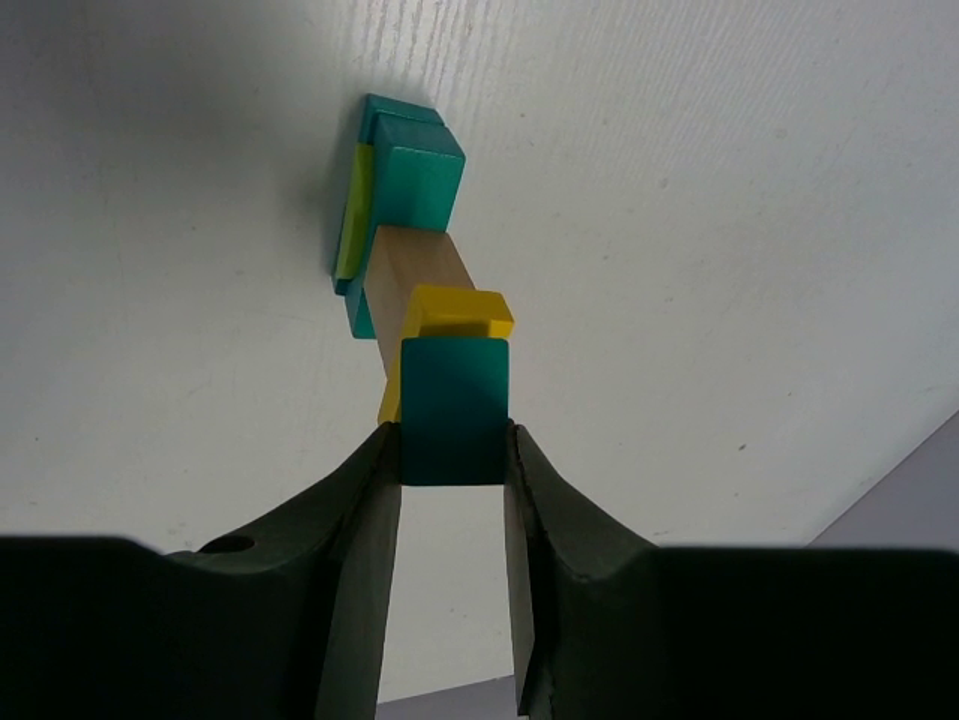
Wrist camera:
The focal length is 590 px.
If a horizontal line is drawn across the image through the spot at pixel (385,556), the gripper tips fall above it.
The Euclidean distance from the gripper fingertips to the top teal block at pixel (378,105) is 114 mm.
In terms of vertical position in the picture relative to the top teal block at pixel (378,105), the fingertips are further down.
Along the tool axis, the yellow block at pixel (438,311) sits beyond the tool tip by 24 mm.
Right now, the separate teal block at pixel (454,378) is 15 mm from the gripper tips.
